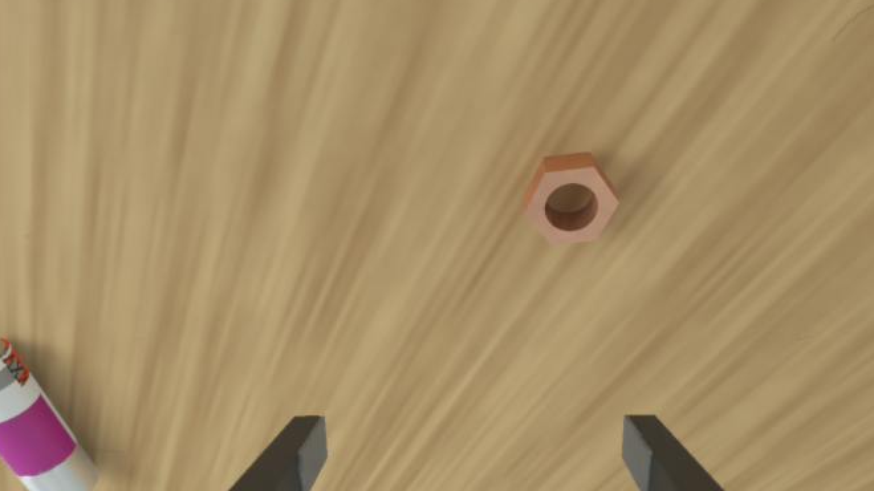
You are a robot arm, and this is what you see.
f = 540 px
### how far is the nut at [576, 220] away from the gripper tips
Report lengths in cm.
5.9 cm.

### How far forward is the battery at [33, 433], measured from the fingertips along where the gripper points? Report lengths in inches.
2.5 in.

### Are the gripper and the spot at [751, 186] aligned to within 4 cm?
Nope.

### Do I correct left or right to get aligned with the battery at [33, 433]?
Left.

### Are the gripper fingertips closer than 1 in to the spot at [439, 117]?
Nope.

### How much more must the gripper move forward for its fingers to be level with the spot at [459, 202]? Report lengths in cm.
3.3 cm.

